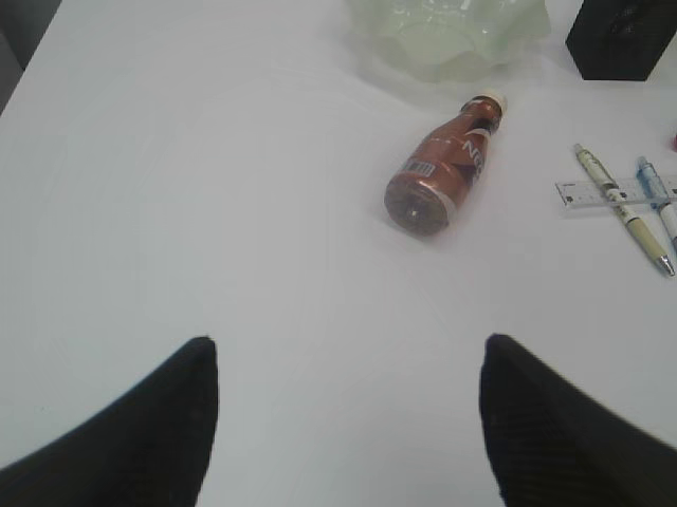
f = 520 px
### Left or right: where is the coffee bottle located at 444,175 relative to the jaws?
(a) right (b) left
(a) right

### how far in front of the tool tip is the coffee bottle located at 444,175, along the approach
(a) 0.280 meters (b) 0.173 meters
(a) 0.280 meters

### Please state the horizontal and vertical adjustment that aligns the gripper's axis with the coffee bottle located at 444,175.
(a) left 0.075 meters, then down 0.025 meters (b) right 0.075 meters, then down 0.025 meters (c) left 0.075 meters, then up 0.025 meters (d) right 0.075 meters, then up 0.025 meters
(b) right 0.075 meters, then down 0.025 meters

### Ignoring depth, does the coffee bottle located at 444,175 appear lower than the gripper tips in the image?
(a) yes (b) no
(b) no

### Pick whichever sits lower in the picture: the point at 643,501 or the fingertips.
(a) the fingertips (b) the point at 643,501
(b) the point at 643,501

